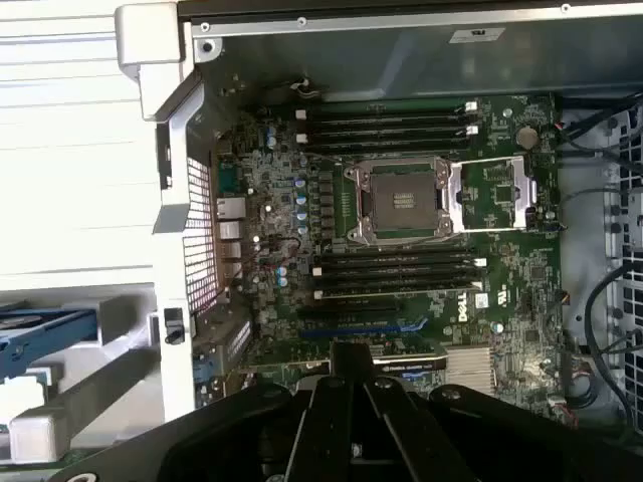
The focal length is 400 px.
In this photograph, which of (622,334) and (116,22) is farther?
(622,334)

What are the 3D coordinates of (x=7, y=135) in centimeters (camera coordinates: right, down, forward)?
(-29.9, -10.5, 37.3)

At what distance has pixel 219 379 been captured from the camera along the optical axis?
25.2 centimetres

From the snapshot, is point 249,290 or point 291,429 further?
point 249,290

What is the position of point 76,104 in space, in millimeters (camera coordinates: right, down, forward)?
(-232, -133, 372)

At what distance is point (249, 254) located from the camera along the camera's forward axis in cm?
34.9

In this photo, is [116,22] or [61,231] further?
[61,231]

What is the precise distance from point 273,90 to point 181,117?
0.388 ft

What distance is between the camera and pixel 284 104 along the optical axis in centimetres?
34.4

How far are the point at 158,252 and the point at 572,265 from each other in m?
0.36

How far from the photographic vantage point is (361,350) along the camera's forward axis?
15.6 centimetres

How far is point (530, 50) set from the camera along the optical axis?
0.878ft

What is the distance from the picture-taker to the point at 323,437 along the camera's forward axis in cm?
8.4

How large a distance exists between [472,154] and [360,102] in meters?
0.11

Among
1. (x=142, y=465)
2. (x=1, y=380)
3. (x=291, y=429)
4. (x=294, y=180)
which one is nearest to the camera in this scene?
(x=142, y=465)

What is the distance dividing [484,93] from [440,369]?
24.0 centimetres

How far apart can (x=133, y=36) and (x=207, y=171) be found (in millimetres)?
118

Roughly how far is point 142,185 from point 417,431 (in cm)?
35.9

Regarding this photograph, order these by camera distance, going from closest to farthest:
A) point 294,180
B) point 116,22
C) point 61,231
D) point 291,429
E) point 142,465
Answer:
point 142,465 < point 291,429 < point 116,22 < point 294,180 < point 61,231

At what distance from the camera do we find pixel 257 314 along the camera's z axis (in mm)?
359

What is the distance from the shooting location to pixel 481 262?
34.2cm

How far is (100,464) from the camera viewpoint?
79 millimetres

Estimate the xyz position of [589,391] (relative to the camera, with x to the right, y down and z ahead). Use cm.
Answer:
(25.1, 13.7, 37.0)
